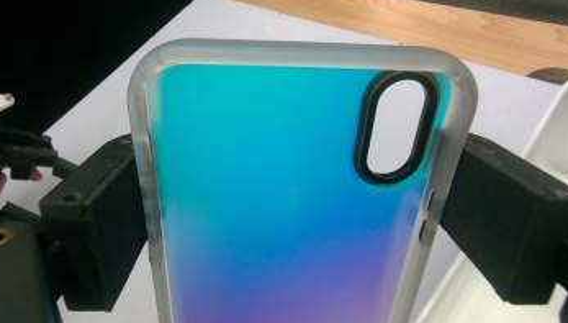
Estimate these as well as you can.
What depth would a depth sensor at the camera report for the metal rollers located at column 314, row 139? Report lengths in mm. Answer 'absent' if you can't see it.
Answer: absent
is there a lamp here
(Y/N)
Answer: N
